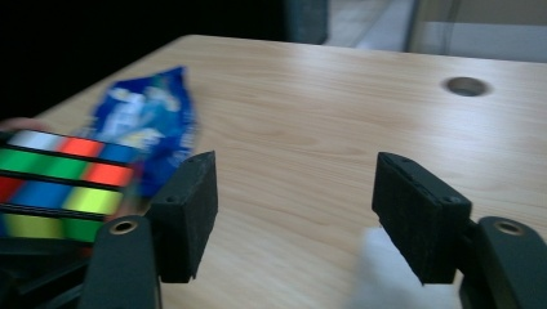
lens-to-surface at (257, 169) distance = 286 millimeters
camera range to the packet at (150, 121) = 314 millimeters
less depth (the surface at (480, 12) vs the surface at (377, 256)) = the surface at (377, 256)
